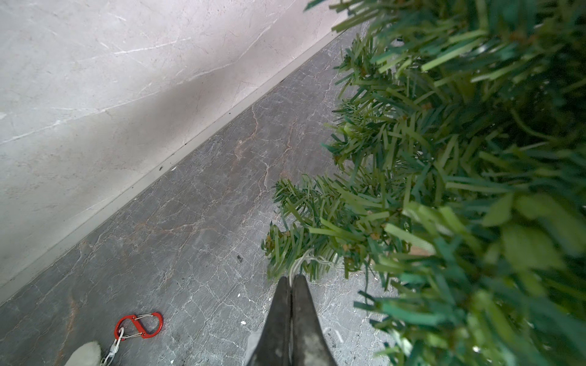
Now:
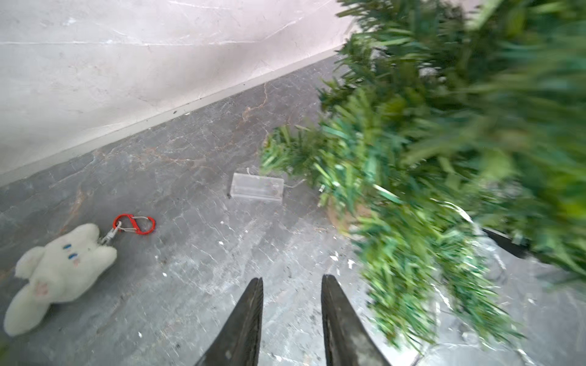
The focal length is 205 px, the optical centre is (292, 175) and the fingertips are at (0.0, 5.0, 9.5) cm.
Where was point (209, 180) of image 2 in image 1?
[214, 244]
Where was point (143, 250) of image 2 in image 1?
[156, 357]
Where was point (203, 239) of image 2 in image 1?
[221, 323]
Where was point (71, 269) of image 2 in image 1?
out of view
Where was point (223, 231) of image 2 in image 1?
[243, 305]
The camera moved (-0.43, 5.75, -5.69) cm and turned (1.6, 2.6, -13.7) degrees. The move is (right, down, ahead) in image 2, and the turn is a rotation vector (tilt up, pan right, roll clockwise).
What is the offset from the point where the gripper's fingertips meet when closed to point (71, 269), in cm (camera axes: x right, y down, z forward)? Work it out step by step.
In image 1: out of view, so can't triangulate
Depth ≈ 21.5 cm
Right of the camera ≈ -23.2 cm
Down from the camera ≈ 9.3 cm
Offset = (right, down, depth) - fingertips = (-23.2, 9.3, 21.5) - (0.0, 5.0, 9.5) = (-23.2, 4.3, 12.0) cm
Between the fingers? no
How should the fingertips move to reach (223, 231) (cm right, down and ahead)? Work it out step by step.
In image 1: (243, 305)
Lens distortion: small
With the camera's turn undone = (243, 305) rotated by (-1.6, -2.6, 13.7) degrees = (201, 298)
Parallax in y = 298 - 231 = 67 px
Pixels from centre = 298 - 175 = 123 px
Depth = (focal length * move down - pixels from centre * move ahead) / parallax = (205 * 5.75 - 123 * (-5.69)) / 67 = (1178.75 - (-699.87)) / 67 = 1878.62 / 67 = 28.0 cm
Right of the camera ≈ -9.4 cm
Down from the camera ≈ 7.2 cm
Offset = (right, down, depth) - fingertips = (-9.4, 7.2, 28.0) - (0.0, 5.0, 9.5) = (-9.4, 2.2, 18.5) cm
Between the fingers? no
